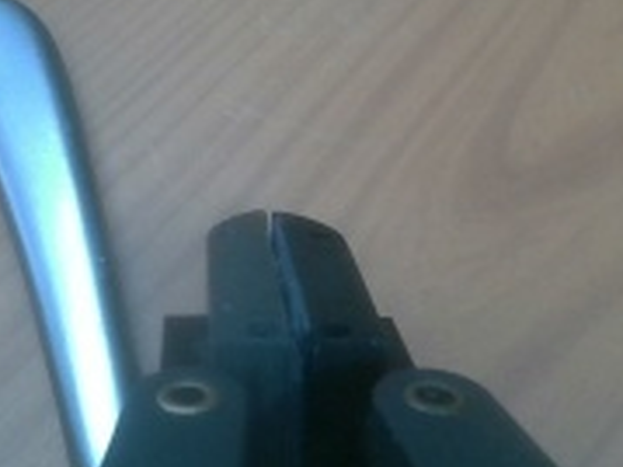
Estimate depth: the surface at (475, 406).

7.3 cm

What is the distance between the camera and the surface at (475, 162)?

13.4 cm

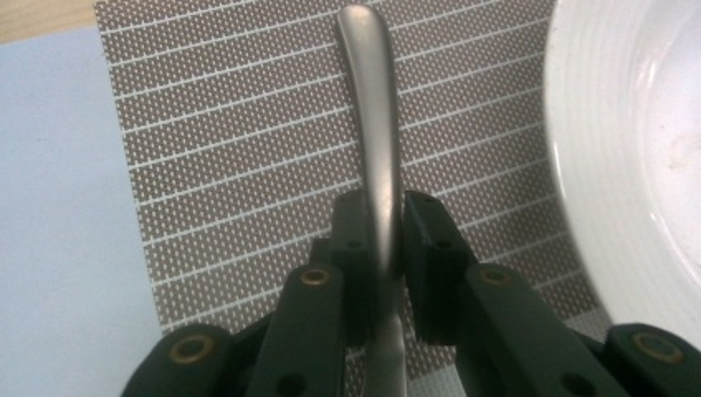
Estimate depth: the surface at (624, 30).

10.1 cm

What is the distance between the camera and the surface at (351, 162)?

10.8 cm

